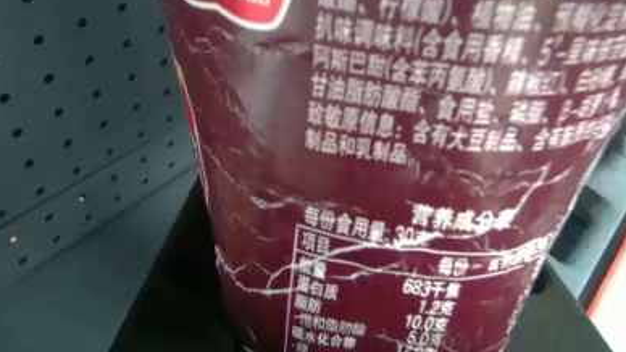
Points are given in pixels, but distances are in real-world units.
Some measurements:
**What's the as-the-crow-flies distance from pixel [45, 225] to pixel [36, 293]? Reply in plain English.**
Approximately 4.5 cm.

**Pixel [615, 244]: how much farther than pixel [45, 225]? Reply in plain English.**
Just about 15.3 cm.

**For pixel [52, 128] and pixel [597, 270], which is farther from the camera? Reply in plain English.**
The more distant is pixel [597, 270].

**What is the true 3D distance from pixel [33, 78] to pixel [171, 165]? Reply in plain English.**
Estimated: 13.9 cm.

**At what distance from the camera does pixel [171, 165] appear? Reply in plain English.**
38.2 cm or so.

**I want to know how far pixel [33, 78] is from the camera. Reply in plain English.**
25.5 cm, roughly.

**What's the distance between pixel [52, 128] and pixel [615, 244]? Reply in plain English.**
About 45.7 cm apart.

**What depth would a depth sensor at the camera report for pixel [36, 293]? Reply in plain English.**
I'd say 32.5 cm.

